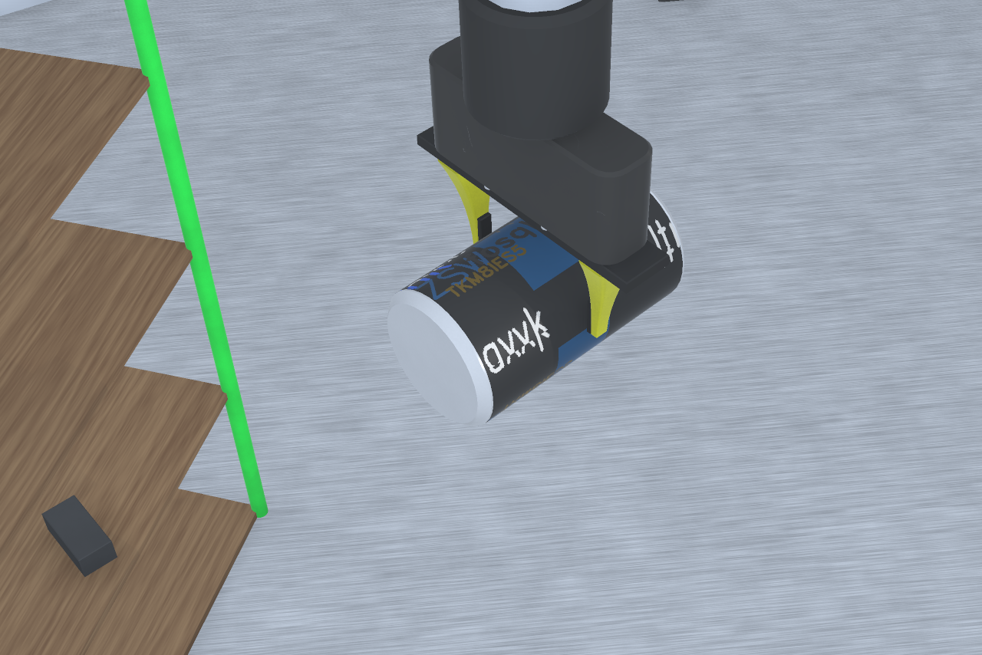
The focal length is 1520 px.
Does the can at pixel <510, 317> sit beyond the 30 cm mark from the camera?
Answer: Yep.
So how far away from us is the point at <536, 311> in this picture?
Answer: 62.2 cm.
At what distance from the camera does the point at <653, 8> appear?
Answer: 232.9 cm.
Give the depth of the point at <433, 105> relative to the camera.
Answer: 62.0 cm.
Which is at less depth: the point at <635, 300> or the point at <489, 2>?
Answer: The point at <489, 2>.
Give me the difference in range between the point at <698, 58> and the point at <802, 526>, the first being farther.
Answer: 60.6 cm.
